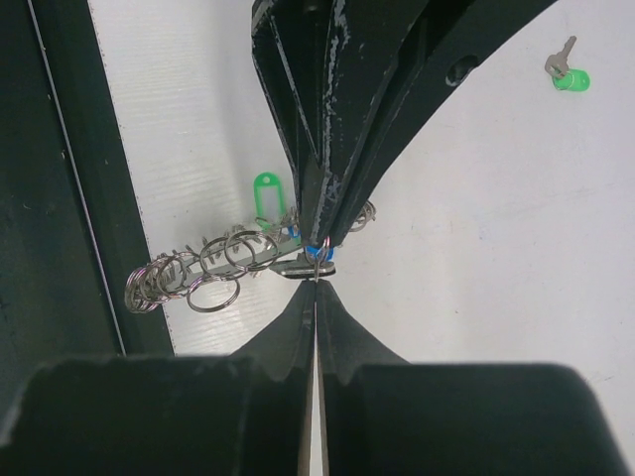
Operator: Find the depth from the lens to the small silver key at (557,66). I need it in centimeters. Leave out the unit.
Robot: 39.4
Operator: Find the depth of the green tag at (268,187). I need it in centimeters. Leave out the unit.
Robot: 31.5
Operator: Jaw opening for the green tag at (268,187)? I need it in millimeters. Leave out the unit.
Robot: 23
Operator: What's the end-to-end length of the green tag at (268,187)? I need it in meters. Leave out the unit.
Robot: 0.042
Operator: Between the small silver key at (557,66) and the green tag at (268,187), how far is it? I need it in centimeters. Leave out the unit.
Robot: 32.7
